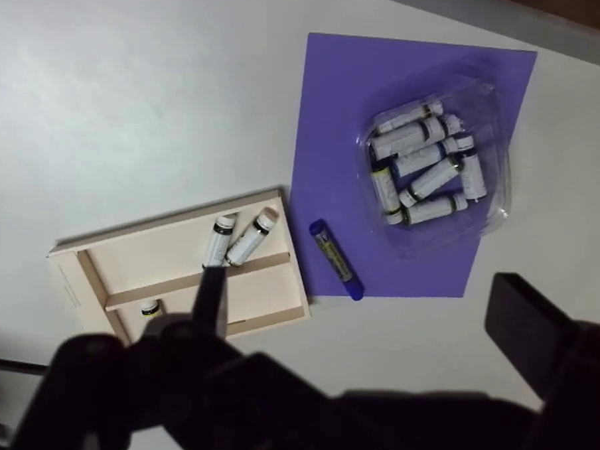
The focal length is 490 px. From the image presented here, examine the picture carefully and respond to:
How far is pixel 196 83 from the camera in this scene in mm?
518

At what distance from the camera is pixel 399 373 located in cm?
74.9

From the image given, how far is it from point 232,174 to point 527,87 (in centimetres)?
35.3

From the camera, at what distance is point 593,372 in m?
0.098

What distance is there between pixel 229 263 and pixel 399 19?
1.103 feet

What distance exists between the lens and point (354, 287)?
2.125ft

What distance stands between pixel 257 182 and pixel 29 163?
25.6 cm

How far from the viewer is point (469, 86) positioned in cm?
55.9

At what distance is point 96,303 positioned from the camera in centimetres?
59.0

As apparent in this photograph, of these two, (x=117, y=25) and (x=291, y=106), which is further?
(x=291, y=106)

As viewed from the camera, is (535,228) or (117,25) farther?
(535,228)

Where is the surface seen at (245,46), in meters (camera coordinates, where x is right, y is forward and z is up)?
(-0.058, 0.509, 0.187)

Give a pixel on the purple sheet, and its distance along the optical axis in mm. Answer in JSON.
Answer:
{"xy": [333, 123], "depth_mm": 560}

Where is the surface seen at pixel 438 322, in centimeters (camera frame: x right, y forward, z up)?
(19.9, 71.5, -14.2)

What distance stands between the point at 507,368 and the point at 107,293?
0.609m

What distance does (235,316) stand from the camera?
0.656 meters

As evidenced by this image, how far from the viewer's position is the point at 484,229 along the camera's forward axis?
2.107 ft

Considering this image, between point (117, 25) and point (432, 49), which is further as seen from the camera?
point (432, 49)
